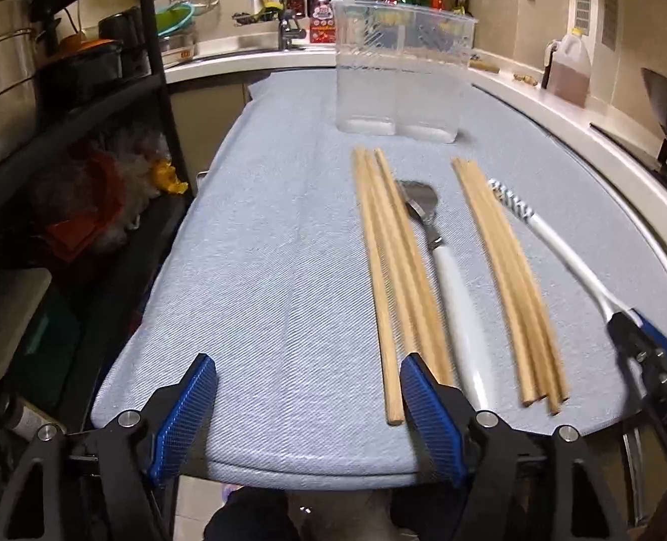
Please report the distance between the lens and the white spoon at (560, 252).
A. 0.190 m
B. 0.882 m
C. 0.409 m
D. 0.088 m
A.
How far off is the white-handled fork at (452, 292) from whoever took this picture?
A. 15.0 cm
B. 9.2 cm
A.
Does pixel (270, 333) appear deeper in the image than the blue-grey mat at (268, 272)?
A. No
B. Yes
A.
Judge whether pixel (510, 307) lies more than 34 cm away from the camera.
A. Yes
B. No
B.
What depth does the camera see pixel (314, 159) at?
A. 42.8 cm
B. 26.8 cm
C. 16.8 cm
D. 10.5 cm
B.
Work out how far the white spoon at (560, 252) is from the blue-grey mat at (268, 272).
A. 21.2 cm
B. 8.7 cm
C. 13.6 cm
A.
